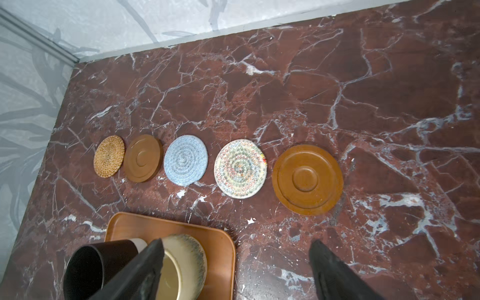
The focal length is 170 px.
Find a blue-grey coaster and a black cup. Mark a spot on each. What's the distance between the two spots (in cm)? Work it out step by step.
Blue-grey coaster: at (185, 160), depth ≈ 36.8 cm
Black cup: at (104, 257), depth ≈ 26.4 cm
Gap in the image plane ≈ 16.8 cm
Depth gap = 36.8 - 26.4 = 10.4 cm
Straight-line distance = √(gap in the image plane² + depth gap²) = √(16.8² + 10.4²) = 19.8 cm
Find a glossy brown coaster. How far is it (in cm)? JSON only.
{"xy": [307, 178], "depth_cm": 28.4}
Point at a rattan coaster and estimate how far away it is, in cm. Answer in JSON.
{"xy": [110, 150], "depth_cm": 45.0}
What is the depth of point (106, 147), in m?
0.458
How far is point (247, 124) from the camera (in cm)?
34.7
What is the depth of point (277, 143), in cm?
32.0
